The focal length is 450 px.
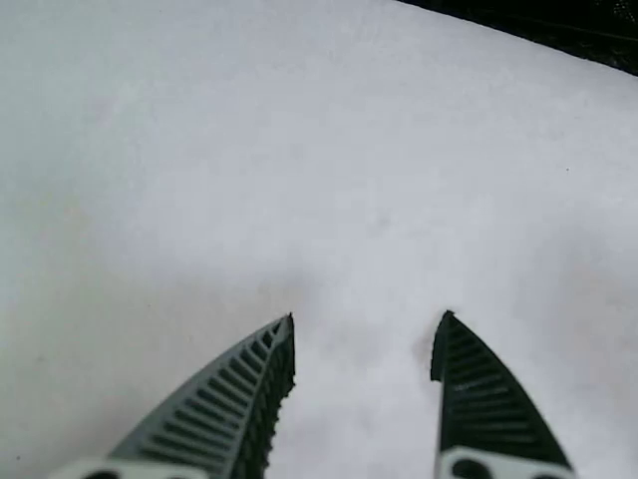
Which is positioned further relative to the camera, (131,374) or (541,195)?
(541,195)

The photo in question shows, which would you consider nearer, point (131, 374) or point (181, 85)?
point (131, 374)

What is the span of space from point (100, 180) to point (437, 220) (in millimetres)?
163

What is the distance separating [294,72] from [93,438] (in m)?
0.206

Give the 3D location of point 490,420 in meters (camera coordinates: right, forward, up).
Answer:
(0.033, 0.086, -0.034)

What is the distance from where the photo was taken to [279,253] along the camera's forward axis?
20.4 cm

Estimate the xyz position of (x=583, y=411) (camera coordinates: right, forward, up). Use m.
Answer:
(0.107, 0.182, -0.069)

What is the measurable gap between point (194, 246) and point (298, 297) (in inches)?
2.05

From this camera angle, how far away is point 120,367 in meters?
0.175

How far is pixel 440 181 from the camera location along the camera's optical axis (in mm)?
232

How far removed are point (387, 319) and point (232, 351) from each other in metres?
0.098

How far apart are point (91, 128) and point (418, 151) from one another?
16.9cm

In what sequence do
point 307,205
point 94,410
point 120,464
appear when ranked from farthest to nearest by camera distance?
1. point 307,205
2. point 94,410
3. point 120,464

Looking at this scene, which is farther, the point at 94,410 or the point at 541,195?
the point at 541,195

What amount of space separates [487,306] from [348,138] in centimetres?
11.0

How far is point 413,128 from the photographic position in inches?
9.74

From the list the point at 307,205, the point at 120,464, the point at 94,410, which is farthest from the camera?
the point at 307,205

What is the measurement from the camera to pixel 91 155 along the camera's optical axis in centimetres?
22.1

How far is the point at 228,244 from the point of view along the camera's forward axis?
204 millimetres

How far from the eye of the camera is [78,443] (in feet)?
0.527

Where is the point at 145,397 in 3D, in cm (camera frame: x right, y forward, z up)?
(-6.6, 17.0, -5.9)

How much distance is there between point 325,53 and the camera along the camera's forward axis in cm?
27.0

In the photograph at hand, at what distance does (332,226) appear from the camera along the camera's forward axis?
0.700ft
